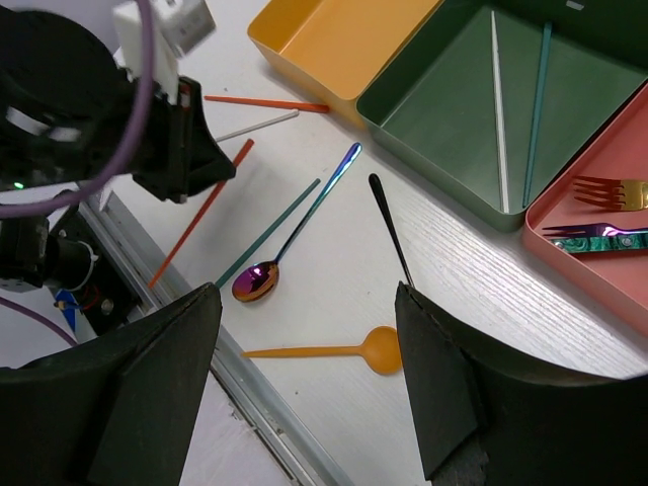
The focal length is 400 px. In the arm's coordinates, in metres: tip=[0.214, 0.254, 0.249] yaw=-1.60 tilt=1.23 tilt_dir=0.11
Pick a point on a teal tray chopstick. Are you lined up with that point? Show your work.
Teal tray chopstick: pixel (537, 112)
Spot straight below the gripper: (411, 342)
Gap right in the image ≈ 0.131 m
Gap up in the image ≈ 0.202 m
Image right, in the arm's axes = (cos(yaw), sin(yaw)) = (cos(-1.60), sin(-1.60)) = (-0.029, -1.000)
Image up, in the arm's axes = (-sin(yaw), cos(yaw)) = (1.000, -0.029)
Move = gap right * image right + gap up * image up = 0.131 * (-0.029, -1.000) + 0.202 * (1.000, -0.029) = (0.198, -0.137) m
Target = tip + move = (0.214, 0.254) + (0.198, -0.137) = (0.412, 0.117) m
Distance to move = sqrt(0.198^2 + (-0.137)^2) = 0.241 m
Lined up (within 0.02 m)? 0.241 >= 0.02, so no
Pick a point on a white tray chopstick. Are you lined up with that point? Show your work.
White tray chopstick: pixel (498, 112)
Spot straight below the gripper: (411, 342)
Gap right in the image ≈ 0.099 m
Gap up in the image ≈ 0.211 m
Image right, in the arm's axes = (cos(yaw), sin(yaw)) = (cos(-1.60), sin(-1.60)) = (-0.029, -1.000)
Image up, in the arm's axes = (-sin(yaw), cos(yaw)) = (1.000, -0.029)
Move = gap right * image right + gap up * image up = 0.099 * (-0.029, -1.000) + 0.211 * (1.000, -0.029) = (0.208, -0.105) m
Target = tip + move = (0.214, 0.254) + (0.208, -0.105) = (0.422, 0.149) m
Distance to move = sqrt(0.208^2 + (-0.105)^2) = 0.233 m
Lined up (within 0.02 m)? 0.233 >= 0.02, so no
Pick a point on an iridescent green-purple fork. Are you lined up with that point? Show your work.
Iridescent green-purple fork: pixel (605, 230)
Spot straight below the gripper: (411, 342)
Gap right in the image ≈ 0.164 m
Gap up in the image ≈ 0.084 m
Image right, in the arm's axes = (cos(yaw), sin(yaw)) = (cos(-1.60), sin(-1.60)) = (-0.029, -1.000)
Image up, in the arm's axes = (-sin(yaw), cos(yaw)) = (1.000, -0.029)
Move = gap right * image right + gap up * image up = 0.164 * (-0.029, -1.000) + 0.084 * (1.000, -0.029) = (0.079, -0.166) m
Target = tip + move = (0.214, 0.254) + (0.079, -0.166) = (0.293, 0.088) m
Distance to move = sqrt(0.079^2 + (-0.166)^2) = 0.184 m
Lined up (within 0.02 m)? 0.184 >= 0.02, so no
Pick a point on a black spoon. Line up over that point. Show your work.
Black spoon: pixel (390, 228)
Spot straight below the gripper: (411, 342)
Gap right in the image ≈ -0.013 m
Gap up in the image ≈ 0.110 m
Image right, in the arm's axes = (cos(yaw), sin(yaw)) = (cos(-1.60), sin(-1.60)) = (-0.029, -1.000)
Image up, in the arm's axes = (-sin(yaw), cos(yaw)) = (1.000, -0.029)
Move = gap right * image right + gap up * image up = -0.013 * (-0.029, -1.000) + 0.110 * (1.000, -0.029) = (0.110, 0.010) m
Target = tip + move = (0.214, 0.254) + (0.110, 0.010) = (0.324, 0.264) m
Distance to move = sqrt(0.110^2 + 0.010^2) = 0.110 m
Lined up already (within 0.02 m)? 0.110 >= 0.02, so no
